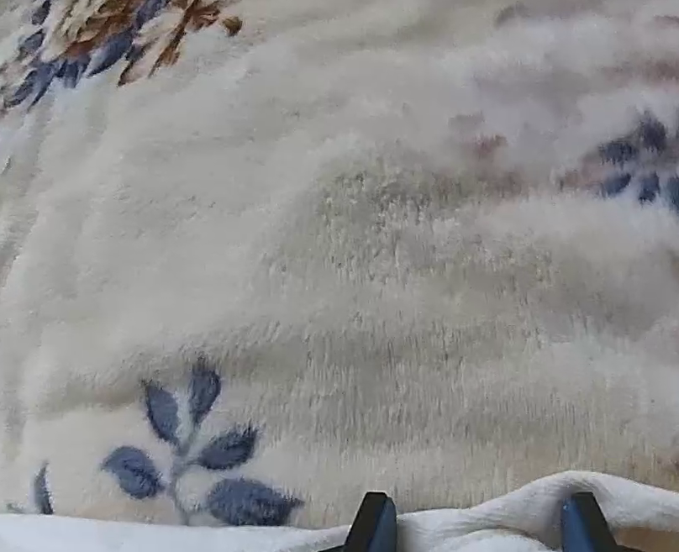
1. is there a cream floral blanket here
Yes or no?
yes
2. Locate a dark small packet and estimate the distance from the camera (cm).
dark small packet not found
